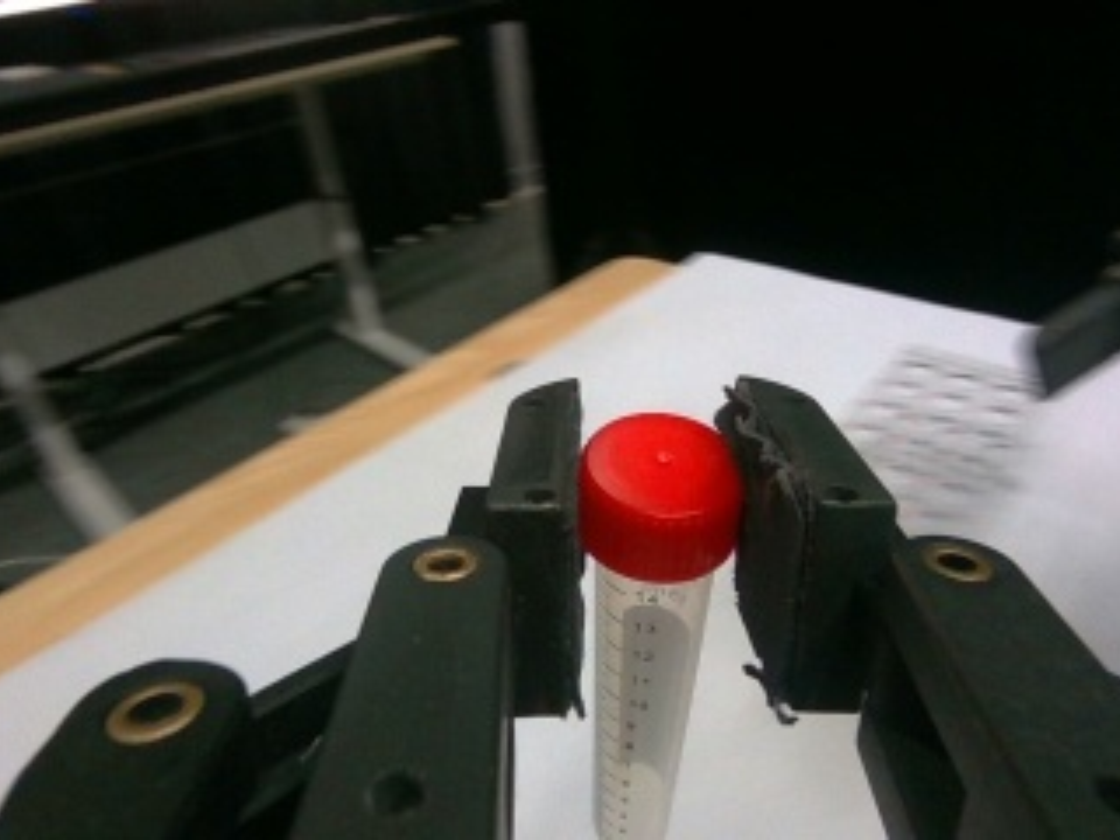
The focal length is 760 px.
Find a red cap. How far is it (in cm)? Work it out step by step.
Location: (659, 474)
Edges: (661, 414), (661, 579)
Size in the image = 579 - 414 = 165 px
Actual size ≈ 2.1 cm
Distance = focal length * actual size / size in the image = 760 * 2.1 / 165 = 9.7 cm
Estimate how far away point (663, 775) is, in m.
0.138
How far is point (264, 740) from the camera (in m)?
0.064
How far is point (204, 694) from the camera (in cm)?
5.9
